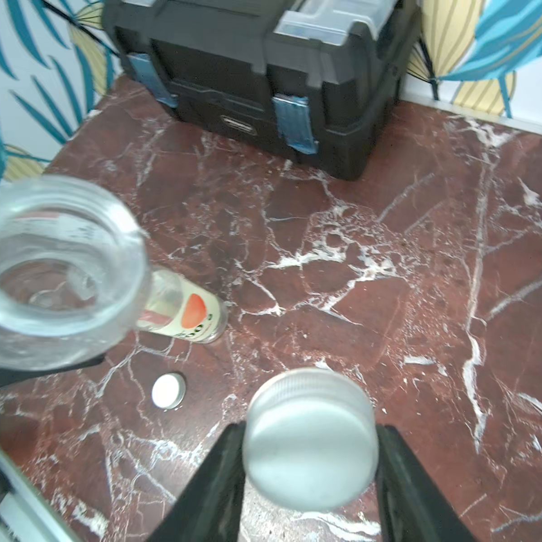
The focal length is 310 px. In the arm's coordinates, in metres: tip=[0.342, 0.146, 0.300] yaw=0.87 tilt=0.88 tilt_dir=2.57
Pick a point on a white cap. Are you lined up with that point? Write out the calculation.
White cap: pixel (310, 436)
Spot straight below the gripper: (313, 440)
Offset right in the picture ~ 0.000 m
Offset up in the picture ~ 0.001 m
Picture right, in the arm's axes = (cos(yaw), sin(yaw)) = (cos(0.87), sin(0.87)) = (0.645, 0.764)
Picture up, in the arm's axes = (-sin(yaw), cos(yaw)) = (-0.764, 0.645)
Move = offset right * picture right + offset up * picture up = 0.000 * (0.645, 0.764) + 0.001 * (-0.764, 0.645) = (-0.001, 0.001) m
Target = tip + move = (0.342, 0.146) + (-0.001, 0.001) = (0.341, 0.147) m
Length of the move = sqrt((-0.001)**2 + 0.001**2) = 0.001 m
Lined up (within 0.02 m)? 0.001 < 0.02, so yes
